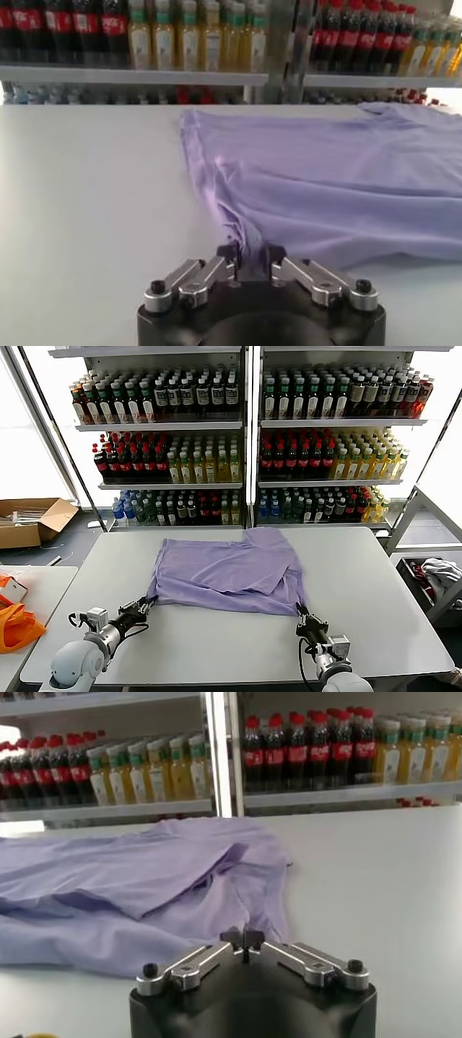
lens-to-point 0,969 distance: 26 centimetres
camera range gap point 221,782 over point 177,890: 61 centimetres
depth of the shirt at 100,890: 32 centimetres
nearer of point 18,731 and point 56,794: point 56,794
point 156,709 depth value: 129 centimetres
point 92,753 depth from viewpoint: 108 centimetres
